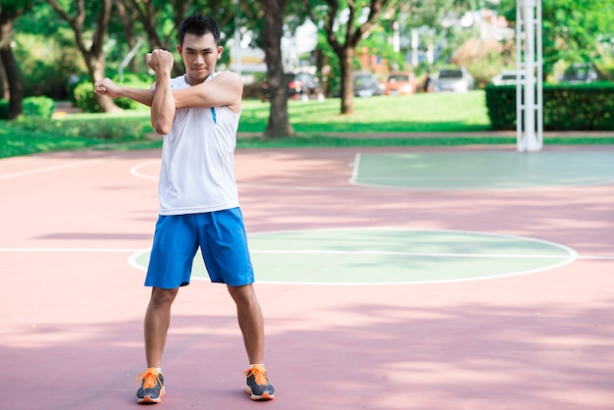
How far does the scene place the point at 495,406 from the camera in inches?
215

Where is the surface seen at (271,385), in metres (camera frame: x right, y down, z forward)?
(-0.18, 0.89, 5.68)

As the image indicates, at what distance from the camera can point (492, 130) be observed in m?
31.3

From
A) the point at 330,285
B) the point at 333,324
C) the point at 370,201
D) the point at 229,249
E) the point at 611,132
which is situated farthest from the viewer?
the point at 611,132

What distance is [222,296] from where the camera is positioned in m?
8.46

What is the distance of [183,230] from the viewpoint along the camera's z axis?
5629mm

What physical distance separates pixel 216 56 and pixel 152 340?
145 centimetres

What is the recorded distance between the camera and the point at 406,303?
812cm

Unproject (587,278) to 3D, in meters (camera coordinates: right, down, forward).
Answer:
(2.23, 0.58, 9.16)

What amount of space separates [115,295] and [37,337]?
56.7 inches

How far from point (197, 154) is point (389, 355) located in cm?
178

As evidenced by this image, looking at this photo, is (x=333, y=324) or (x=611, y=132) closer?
(x=333, y=324)

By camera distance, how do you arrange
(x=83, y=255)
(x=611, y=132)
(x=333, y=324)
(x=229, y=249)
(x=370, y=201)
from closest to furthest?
(x=229, y=249) < (x=333, y=324) < (x=83, y=255) < (x=370, y=201) < (x=611, y=132)

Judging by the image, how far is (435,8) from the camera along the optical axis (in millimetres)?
71000

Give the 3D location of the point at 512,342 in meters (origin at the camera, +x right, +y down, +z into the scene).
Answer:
(1.22, 0.82, 6.86)

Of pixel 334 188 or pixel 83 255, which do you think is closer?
pixel 83 255

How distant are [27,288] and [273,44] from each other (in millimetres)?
19403

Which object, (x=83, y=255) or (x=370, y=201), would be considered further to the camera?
(x=370, y=201)

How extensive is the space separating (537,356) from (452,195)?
8979 millimetres

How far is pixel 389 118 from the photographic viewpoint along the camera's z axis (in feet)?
120

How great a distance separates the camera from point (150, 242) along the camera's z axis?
11523mm

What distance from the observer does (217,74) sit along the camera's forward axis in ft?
18.6

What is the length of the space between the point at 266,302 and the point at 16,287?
2.13 m
